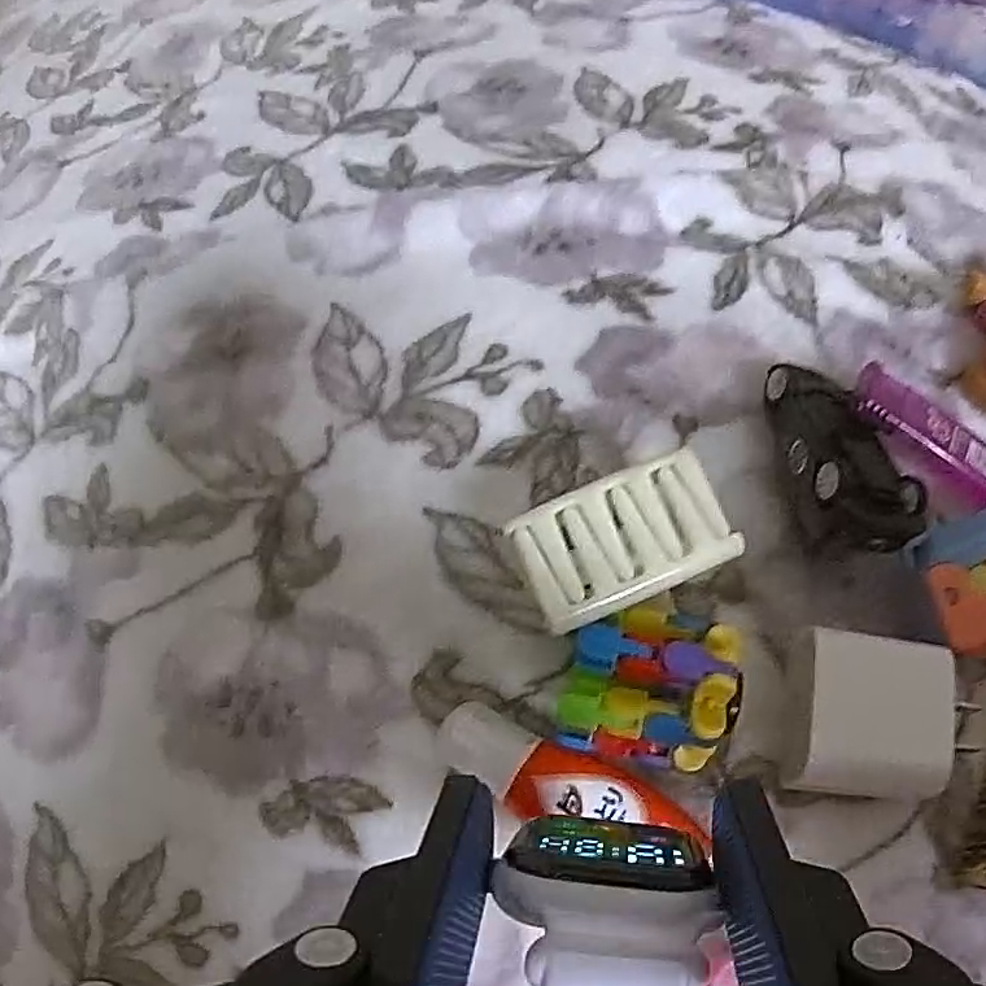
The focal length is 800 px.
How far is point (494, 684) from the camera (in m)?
0.215
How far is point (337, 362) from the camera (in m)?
0.250
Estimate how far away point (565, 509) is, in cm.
18.8
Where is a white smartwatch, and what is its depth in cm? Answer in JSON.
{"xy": [625, 901], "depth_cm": 10.1}
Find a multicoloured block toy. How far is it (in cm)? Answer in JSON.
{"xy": [654, 684], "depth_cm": 18.7}
